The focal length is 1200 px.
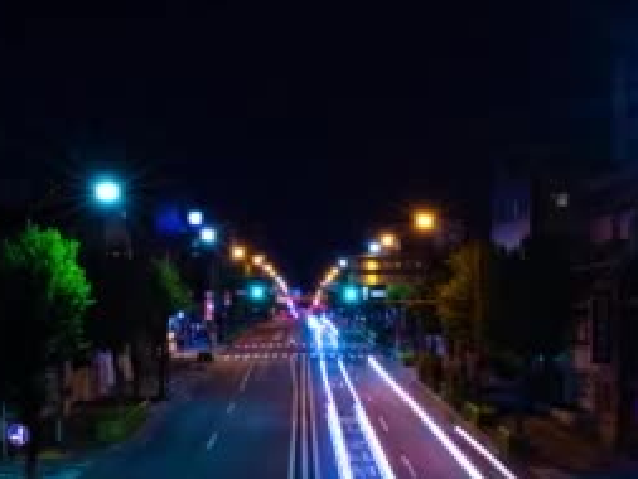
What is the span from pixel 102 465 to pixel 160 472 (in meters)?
2.79

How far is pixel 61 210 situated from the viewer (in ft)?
211

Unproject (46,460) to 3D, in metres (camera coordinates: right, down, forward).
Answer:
(-9.76, 7.92, 42.48)

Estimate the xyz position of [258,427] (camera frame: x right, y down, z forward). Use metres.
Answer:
(-2.65, 8.16, 52.29)

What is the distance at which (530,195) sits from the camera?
236 ft

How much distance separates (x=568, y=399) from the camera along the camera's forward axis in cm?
6094

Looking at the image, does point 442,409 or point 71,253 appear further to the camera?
point 442,409

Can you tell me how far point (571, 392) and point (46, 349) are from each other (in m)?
31.3

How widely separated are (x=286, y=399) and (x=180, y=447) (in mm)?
18895

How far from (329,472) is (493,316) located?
632 inches

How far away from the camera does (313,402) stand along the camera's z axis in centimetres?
6318

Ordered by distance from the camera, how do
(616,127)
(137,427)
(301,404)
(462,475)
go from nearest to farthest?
1. (462,475)
2. (137,427)
3. (301,404)
4. (616,127)

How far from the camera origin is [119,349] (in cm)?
5481

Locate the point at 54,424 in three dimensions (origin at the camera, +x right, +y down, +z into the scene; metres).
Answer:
(-11.19, 7.85, 50.13)

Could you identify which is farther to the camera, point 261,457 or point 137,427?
point 137,427

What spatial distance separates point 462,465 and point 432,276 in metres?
36.5

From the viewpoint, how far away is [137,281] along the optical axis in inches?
2240

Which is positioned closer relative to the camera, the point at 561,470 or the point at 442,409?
the point at 561,470

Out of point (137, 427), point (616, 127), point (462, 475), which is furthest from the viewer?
point (616, 127)

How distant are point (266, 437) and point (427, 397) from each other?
20596 millimetres

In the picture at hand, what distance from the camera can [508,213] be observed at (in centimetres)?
7756

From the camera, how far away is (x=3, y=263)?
38070 mm

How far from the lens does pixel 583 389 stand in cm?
5821
